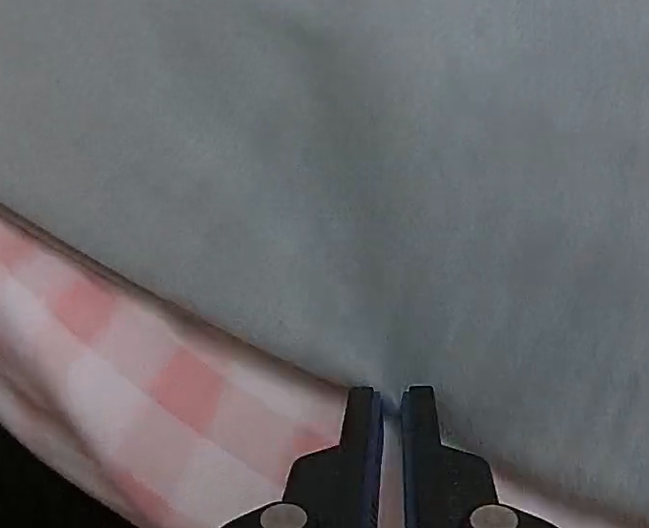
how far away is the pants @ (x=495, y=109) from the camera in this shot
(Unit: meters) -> It's about 0.122 meters away.
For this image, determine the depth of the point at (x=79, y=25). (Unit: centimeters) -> 17.0 centimeters from the camera.
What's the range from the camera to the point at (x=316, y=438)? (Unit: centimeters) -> Approximately 12.6 centimeters.
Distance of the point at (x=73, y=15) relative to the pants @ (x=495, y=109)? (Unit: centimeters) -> Roughly 14.2 centimeters in a straight line.
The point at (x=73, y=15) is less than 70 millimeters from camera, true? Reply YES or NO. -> NO
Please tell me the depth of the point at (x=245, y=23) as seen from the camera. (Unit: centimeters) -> 14.7 centimeters.
